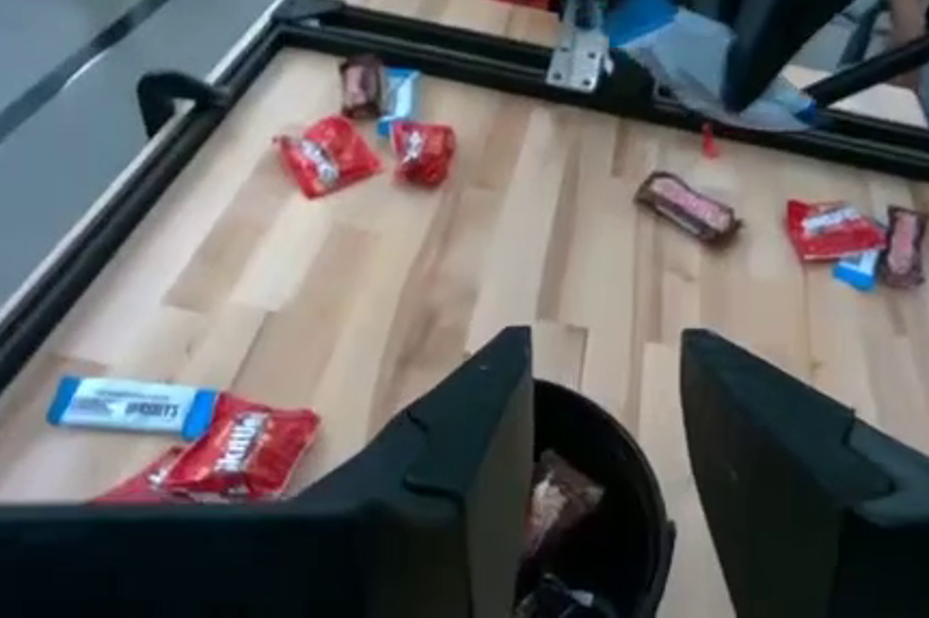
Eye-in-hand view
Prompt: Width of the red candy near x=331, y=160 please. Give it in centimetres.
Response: 7.1 cm

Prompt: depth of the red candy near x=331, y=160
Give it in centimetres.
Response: 61.1 cm

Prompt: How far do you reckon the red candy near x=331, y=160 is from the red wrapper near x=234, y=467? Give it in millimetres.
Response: 290 mm

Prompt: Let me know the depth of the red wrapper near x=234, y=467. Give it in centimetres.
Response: 39.9 cm

